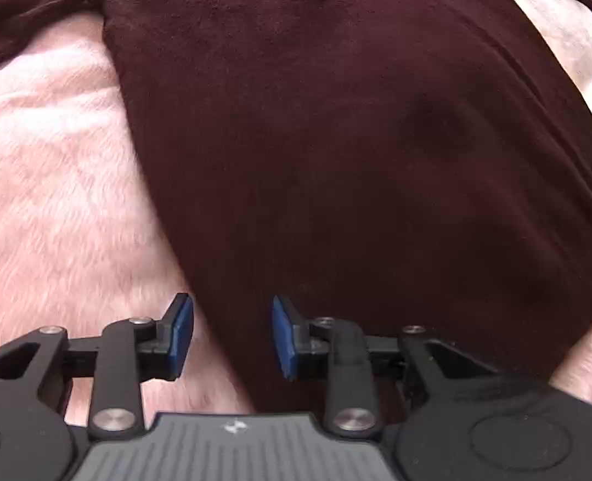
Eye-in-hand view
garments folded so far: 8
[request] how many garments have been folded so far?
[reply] 8 garments
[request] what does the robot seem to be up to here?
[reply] it looks like it's handling or folding a piece of clothing.
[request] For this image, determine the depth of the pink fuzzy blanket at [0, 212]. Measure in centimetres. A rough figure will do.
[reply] 16
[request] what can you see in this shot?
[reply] a dark maroon garment, a pale pink fuzzy surface and a black gripper with blue on its fingers.
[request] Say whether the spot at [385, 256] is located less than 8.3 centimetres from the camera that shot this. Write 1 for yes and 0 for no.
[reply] 0
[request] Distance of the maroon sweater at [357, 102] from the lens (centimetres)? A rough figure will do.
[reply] 22
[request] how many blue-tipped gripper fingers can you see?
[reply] two of them
